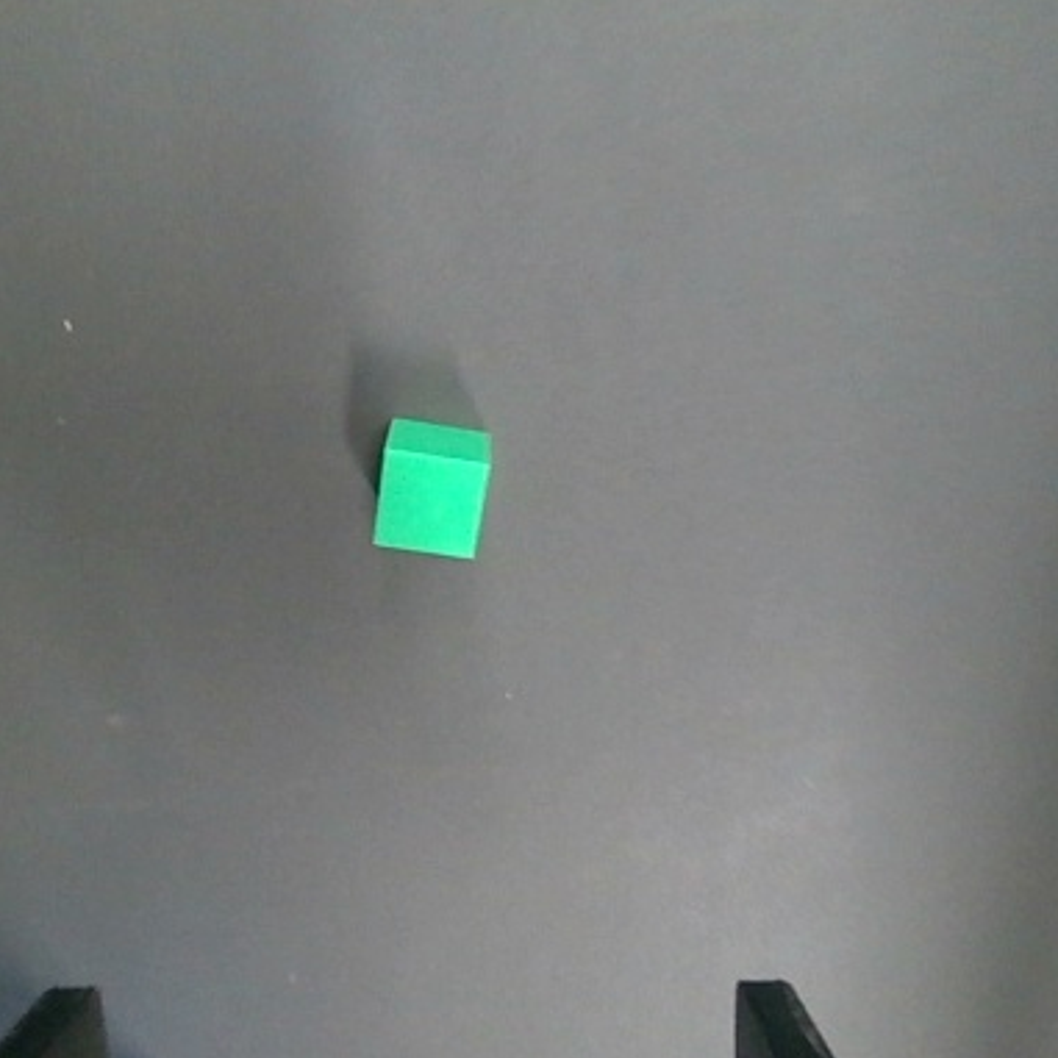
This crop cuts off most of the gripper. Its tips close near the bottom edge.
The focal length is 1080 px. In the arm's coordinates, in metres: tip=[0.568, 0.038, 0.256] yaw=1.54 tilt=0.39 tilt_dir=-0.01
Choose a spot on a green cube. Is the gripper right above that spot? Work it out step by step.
Green cube: pixel (437, 467)
Going straight down, the gripper lands at: (450, 521)
Error right in the image ≈ -0.004 m
Error up in the image ≈ 0.020 m
Image right, in the arm's axes = (cos(yaw), sin(yaw)) = (cos(1.54), sin(1.54)) = (0.031, 1.000)
Image up, in the arm's axes = (-sin(yaw), cos(yaw)) = (-1.000, 0.031)
Move = error right × image right + error up × image up = -0.004 × (0.031, 1.000) + 0.020 × (-1.000, 0.031) = (-0.020, -0.003) m
New position = tip + move = (0.568, 0.038) + (-0.020, -0.003) = (0.548, 0.035) m
Distance to move = √((-0.020)² + (-0.003)²) = 0.02022 m
Lined up (within 0.02 m)? 0.02022 ≥ 0.02, so no
